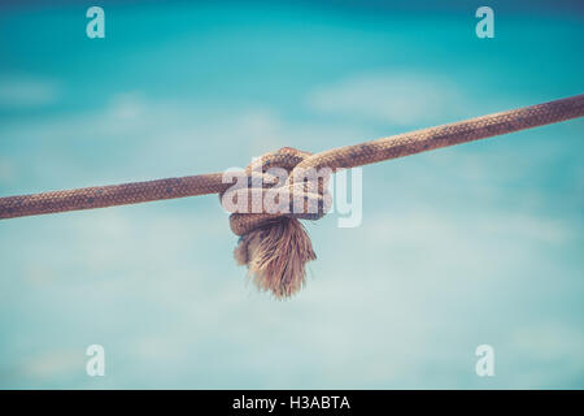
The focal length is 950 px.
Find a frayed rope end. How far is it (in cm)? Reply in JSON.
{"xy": [277, 256], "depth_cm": 49.5}
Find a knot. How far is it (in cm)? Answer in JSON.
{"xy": [277, 217], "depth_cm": 50.2}
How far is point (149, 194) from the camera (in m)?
0.488
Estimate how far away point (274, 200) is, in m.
0.488
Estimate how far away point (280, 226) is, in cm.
50.4
